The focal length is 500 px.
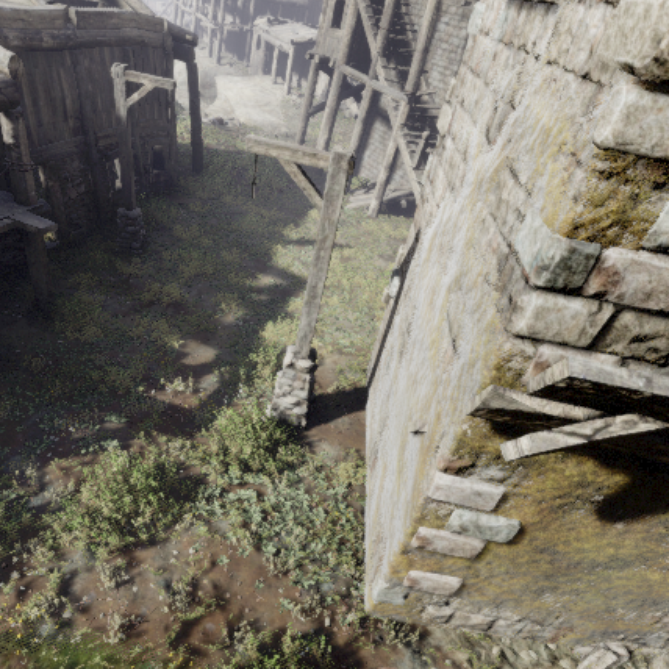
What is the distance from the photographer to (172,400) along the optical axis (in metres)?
10.3

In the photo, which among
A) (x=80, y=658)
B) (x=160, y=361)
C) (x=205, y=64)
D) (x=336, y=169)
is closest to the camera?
(x=80, y=658)

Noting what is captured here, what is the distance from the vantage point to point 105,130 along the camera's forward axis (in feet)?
51.7

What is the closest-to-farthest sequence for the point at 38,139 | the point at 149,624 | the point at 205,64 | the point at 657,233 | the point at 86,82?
the point at 657,233
the point at 149,624
the point at 38,139
the point at 86,82
the point at 205,64

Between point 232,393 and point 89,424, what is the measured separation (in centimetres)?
293

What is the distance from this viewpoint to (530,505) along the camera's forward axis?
5152 millimetres

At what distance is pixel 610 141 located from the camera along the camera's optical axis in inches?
131

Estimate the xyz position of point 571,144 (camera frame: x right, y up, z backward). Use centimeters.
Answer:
(163, 129, -383)

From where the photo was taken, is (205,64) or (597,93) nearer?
(597,93)

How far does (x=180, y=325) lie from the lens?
12523 mm

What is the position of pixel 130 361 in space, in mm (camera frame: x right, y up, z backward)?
(-4657, -657, -11077)

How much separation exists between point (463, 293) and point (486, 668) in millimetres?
4897

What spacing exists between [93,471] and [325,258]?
216 inches

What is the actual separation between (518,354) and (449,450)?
4.04 feet

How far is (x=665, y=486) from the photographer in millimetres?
4893

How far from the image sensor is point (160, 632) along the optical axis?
19.6 feet

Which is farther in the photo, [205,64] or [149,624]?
[205,64]

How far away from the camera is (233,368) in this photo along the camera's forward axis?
1160 centimetres

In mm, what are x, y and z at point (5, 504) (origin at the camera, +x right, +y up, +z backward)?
(-5369, -2762, -7497)

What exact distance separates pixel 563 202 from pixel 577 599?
16.3 feet

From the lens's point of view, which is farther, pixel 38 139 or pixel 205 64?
pixel 205 64

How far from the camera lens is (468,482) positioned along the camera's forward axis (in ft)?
16.4

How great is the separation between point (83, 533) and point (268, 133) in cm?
2666
